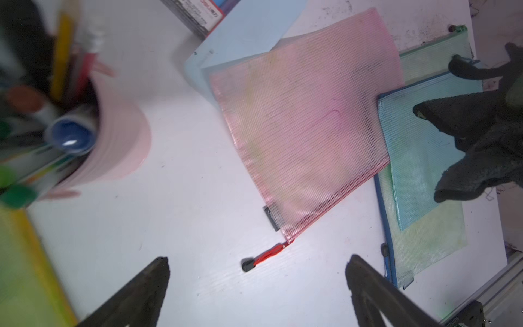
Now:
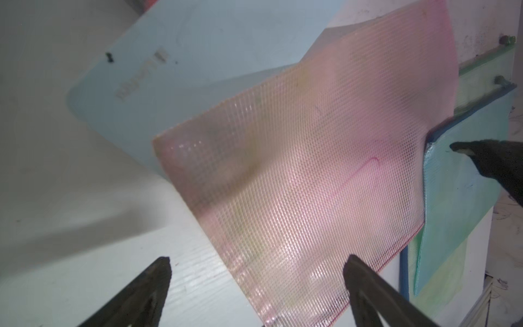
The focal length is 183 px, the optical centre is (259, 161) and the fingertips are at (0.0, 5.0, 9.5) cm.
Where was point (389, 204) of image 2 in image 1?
[353, 143]
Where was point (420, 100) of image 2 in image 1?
[368, 74]
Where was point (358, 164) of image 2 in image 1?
[323, 113]
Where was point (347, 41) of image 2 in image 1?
[302, 41]
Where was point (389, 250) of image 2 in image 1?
[360, 176]
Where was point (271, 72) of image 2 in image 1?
[255, 55]
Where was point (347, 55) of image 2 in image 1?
[304, 49]
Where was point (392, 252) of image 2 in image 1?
[362, 178]
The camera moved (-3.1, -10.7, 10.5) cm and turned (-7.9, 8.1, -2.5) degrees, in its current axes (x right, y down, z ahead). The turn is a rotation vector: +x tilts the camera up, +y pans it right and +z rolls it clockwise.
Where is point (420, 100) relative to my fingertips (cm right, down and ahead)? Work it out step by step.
In image 1: (368, 74)
Lens distortion: small
Without the rotation = (368, 74) rotated by (7.9, -8.1, 2.5) degrees = (346, 53)
Disparity in x = 346 − 420 = -74 px
Pixels from centre = 346 − 259 = 87 px
Depth = (focal length × move right − pixels from centre × move ahead) / disparity = (183 × (-3.1) − 87 × 10.5) / (-74) = (-567.3 − 913.5) / (-74) = -1480.8 / (-74) = 20.0 cm
Right of the camera ≈ 17.8 cm
Down from the camera ≈ -6.2 cm
Offset = (right, down, depth) − fingertips = (17.8, -6.2, 20.0) − (0.0, 5.0, 9.5) = (17.8, -11.2, 10.5) cm
Between the fingers? no
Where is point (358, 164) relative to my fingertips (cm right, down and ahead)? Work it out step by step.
In image 1: (323, 113)
Lens distortion: small
Without the rotation = (323, 113) rotated by (7.9, -8.1, 2.5) degrees = (300, 90)
Disparity in y = 90 − 164 = -74 px
Pixels from centre = 90 − 161 = -71 px
Depth = (focal length × move down − pixels from centre × move ahead) / disparity = (183 × (-10.7) − (-71) × 10.5) / (-74) = (-1958.1 − (-745.5)) / (-74) = -1212.6 / (-74) = 16.4 cm
Right of the camera = (x − centre x) × depth / focal length = (358 − 259) × 16.4 / 183 = 8.9 cm
Down from the camera = (y − centre y) × depth / focal length = (164 − 161) × 16.4 / 183 = 0.3 cm
Offset = (right, down, depth) − fingertips = (8.9, 0.3, 16.4) − (0.0, 5.0, 9.5) = (8.9, -4.7, 6.9) cm
Between the fingers? no
